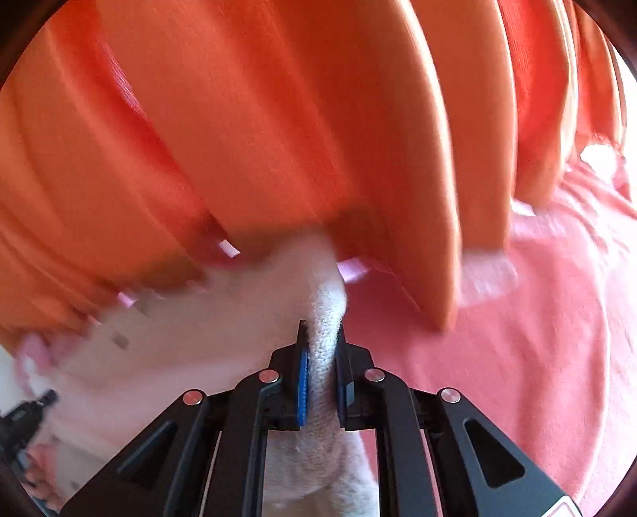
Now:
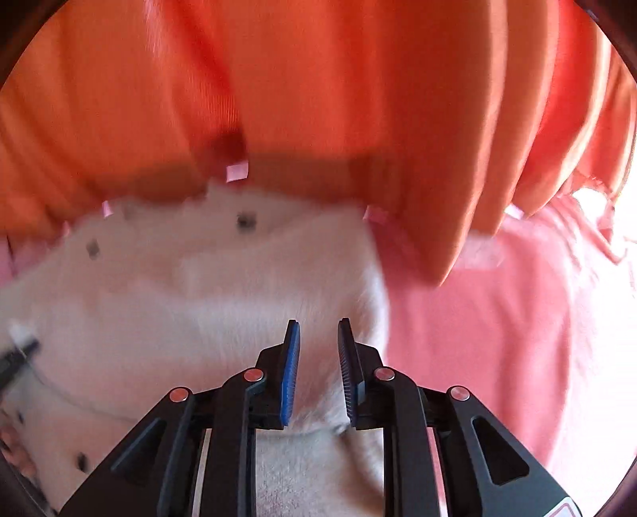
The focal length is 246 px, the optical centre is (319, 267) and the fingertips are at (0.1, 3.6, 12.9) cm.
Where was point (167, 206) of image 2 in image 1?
[173, 289]
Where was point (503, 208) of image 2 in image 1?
[506, 213]
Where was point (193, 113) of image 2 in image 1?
[167, 208]
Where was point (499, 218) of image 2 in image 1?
[504, 227]
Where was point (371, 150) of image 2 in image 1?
[343, 202]
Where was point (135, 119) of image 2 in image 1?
[121, 225]
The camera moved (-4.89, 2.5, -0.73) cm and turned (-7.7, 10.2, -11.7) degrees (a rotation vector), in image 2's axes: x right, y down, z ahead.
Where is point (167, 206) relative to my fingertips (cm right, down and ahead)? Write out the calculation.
Match in image 1: (173, 289)
Lens distortion: large, but it has little effect on this depth
With the camera's turn undone = (173, 289) rotated by (7.7, -10.2, 11.7) degrees = (107, 217)
Shift in x = 107 − 167 = -60 px
Pixels from centre = 107 − 319 = -212 px
Depth = (focal length × move right − pixels from centre × move ahead) / shift = (246 × (-4.89) − (-212) × (-0.73)) / (-60) = (-1202.94 − 154.76) / (-60) = -1357.7 / (-60) = 22.6 cm
Right of the camera ≈ -16.8 cm
Down from the camera ≈ -6.7 cm
From the fingertips = (right, down, depth) − fingertips = (-16.8, -6.7, 22.6) − (0.1, 3.6, 12.9) = (-16.9, -10.3, 9.7) cm
Would the fingertips close on that exact spot? no
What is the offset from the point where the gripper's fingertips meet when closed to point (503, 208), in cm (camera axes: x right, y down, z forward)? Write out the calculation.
Match in image 1: (506, 213)
Lens distortion: too large to triangulate
Estimated depth ≈ 18.3 cm
Right of the camera ≈ 17.7 cm
Down from the camera ≈ -5.6 cm
From the fingertips = (right, down, depth) − fingertips = (17.7, -5.6, 18.3) − (0.1, 3.6, 12.9) = (17.6, -9.2, 5.4) cm
Would the fingertips close on that exact spot? no
